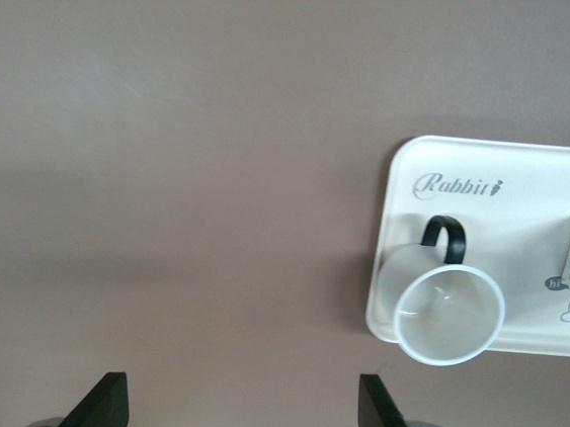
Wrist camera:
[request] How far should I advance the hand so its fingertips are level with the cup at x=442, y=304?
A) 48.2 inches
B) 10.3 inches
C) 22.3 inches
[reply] B) 10.3 inches
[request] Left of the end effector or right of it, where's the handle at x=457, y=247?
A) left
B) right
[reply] B) right
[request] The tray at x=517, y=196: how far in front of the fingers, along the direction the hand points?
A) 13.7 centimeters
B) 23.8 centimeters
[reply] B) 23.8 centimeters
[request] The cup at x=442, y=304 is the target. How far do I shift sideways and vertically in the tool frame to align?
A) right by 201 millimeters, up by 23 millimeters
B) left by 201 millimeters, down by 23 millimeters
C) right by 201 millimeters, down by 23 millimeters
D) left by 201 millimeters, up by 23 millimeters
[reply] C) right by 201 millimeters, down by 23 millimeters
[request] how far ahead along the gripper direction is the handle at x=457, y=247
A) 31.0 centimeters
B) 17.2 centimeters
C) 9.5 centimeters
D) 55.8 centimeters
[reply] B) 17.2 centimeters
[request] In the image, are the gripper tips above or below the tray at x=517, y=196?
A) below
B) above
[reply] A) below
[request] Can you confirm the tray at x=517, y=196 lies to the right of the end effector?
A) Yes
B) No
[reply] A) Yes
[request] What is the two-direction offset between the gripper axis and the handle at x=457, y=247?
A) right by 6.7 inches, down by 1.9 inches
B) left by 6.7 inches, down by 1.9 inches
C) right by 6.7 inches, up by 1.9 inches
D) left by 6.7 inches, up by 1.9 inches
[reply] C) right by 6.7 inches, up by 1.9 inches
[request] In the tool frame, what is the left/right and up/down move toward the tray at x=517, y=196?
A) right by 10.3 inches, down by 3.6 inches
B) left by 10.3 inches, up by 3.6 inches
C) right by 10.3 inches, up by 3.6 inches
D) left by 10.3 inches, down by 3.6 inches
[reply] C) right by 10.3 inches, up by 3.6 inches
